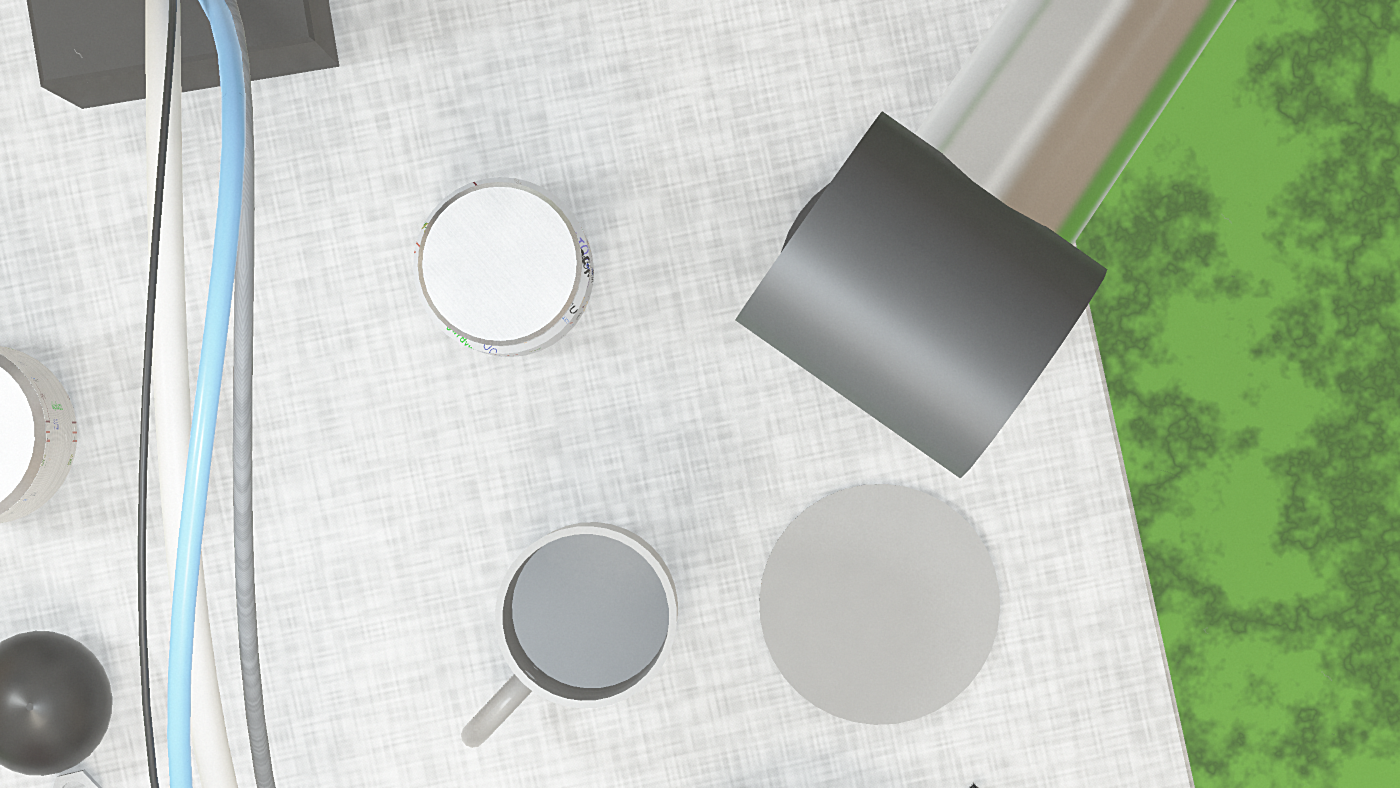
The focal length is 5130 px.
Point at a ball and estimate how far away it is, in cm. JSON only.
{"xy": [50, 703], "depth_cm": 206.9}
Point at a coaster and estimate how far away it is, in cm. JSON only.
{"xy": [879, 604], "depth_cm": 212.3}
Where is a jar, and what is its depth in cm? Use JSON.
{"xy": [503, 267], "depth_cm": 202.4}
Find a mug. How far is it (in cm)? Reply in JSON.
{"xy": [580, 622], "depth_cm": 212.3}
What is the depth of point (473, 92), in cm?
212.9
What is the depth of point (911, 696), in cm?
212.3
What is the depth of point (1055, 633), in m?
2.127
